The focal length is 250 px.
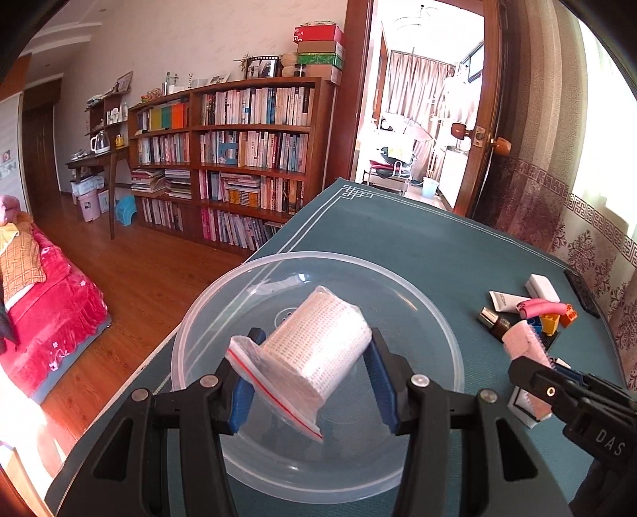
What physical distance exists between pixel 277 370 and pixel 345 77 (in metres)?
1.41

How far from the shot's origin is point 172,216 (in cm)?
167.9

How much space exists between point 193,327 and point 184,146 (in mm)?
1651

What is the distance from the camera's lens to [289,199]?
133.8cm

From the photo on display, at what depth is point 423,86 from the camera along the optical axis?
318.2 centimetres

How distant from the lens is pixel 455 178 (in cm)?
287.5

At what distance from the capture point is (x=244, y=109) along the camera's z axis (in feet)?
3.67

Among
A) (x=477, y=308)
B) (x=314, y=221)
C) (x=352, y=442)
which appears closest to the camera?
(x=352, y=442)

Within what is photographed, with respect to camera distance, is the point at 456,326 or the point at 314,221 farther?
the point at 314,221

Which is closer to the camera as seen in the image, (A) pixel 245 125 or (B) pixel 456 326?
(B) pixel 456 326

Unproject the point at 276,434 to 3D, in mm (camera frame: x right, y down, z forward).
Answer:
(-26, 116, 145)

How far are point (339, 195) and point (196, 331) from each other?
430 mm

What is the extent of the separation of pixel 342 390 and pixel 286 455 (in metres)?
0.07

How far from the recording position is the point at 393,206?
500 millimetres

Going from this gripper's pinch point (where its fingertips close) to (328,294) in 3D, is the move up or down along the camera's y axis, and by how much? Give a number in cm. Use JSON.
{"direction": "up", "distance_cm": 2.4}

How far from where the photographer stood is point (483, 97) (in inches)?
15.30

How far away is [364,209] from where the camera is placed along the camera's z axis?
1.532 ft

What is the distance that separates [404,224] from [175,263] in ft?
4.92

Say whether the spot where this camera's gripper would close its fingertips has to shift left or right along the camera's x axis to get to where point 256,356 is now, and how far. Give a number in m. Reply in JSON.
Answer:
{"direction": "left", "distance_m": 0.021}

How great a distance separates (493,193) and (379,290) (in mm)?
873

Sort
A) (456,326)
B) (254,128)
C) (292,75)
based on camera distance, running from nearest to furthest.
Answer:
(456,326) → (292,75) → (254,128)

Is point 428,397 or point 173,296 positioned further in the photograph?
point 173,296

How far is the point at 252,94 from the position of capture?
1.05m

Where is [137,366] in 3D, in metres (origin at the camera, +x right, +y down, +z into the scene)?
(-0.791, 0.425, 0.827)

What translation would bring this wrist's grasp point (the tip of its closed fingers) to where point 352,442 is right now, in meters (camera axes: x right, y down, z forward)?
(0.028, 0.088, 0.013)

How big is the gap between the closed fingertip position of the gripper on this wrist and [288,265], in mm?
133

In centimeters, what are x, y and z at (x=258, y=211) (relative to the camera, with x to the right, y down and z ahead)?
(-33.1, -36.0, 141.0)
